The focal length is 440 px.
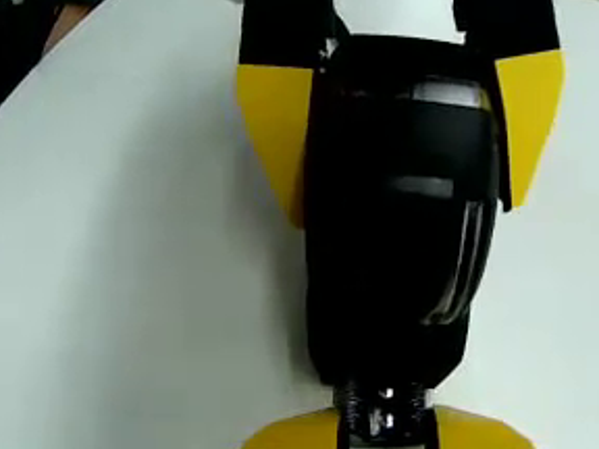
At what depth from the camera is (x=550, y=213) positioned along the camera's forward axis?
17.0 centimetres

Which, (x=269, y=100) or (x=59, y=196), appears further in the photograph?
(x=59, y=196)

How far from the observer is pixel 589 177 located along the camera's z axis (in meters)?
0.18

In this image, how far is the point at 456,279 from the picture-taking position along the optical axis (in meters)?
0.09

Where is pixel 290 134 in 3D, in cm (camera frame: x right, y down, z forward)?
(-0.3, -2.4, 11.7)

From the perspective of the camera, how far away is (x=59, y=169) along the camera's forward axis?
0.697 ft

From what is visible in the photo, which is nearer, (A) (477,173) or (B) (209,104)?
(A) (477,173)

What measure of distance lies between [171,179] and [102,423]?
4.39 inches

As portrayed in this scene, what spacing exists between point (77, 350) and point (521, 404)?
16.0cm

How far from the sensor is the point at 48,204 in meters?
0.20

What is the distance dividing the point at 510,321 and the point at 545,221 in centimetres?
5.4

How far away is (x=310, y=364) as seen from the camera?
14.1cm

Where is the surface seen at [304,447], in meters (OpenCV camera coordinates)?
(-0.001, 0.049, 0.088)

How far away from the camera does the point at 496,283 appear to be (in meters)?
0.15

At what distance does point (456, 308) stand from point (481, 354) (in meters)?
0.05

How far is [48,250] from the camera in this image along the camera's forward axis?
18.0 cm
